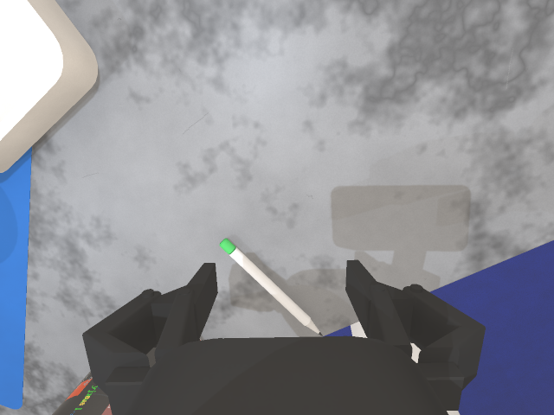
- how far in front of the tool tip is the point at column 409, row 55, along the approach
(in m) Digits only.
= 0.042
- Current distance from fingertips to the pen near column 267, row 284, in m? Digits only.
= 0.062
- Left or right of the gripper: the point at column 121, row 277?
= left
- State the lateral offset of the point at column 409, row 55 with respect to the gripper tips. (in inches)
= right 2.9
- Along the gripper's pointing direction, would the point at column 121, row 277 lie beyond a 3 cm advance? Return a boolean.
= true
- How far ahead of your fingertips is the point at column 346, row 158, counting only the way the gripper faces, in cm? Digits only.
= 4.8
